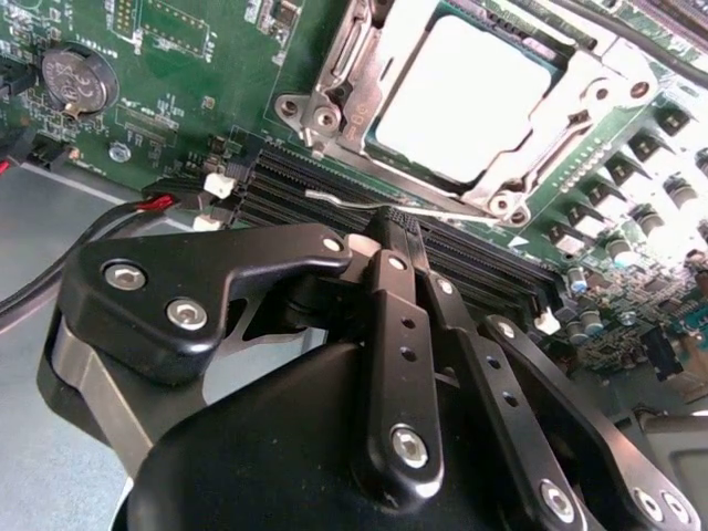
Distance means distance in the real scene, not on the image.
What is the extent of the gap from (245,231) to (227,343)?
0.085ft

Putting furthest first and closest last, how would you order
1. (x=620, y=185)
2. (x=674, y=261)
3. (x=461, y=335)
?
1. (x=674, y=261)
2. (x=620, y=185)
3. (x=461, y=335)

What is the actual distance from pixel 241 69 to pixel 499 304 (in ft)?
0.467

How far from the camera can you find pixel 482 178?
5.91 inches

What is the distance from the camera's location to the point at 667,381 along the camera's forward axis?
0.192 m

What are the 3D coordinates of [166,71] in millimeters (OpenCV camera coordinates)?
(-61, -62, 141)

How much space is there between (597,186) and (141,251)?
0.491 ft

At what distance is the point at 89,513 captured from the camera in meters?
0.107

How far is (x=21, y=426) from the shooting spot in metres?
0.114

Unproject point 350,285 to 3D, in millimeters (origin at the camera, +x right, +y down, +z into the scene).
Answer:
(-1, 6, 113)

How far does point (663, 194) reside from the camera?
155mm

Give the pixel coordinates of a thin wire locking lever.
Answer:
[332, 198]

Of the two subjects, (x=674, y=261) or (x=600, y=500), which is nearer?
(x=600, y=500)

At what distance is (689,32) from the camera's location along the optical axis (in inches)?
4.71

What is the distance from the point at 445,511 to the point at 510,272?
0.137 m

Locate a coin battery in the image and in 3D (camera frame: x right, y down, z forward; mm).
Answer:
[72,79], at (-91, -59, 140)

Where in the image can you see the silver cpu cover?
[586, 110]

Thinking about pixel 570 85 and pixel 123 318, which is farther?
pixel 570 85

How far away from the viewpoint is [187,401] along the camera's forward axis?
6.9cm

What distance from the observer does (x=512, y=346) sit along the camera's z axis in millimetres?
112
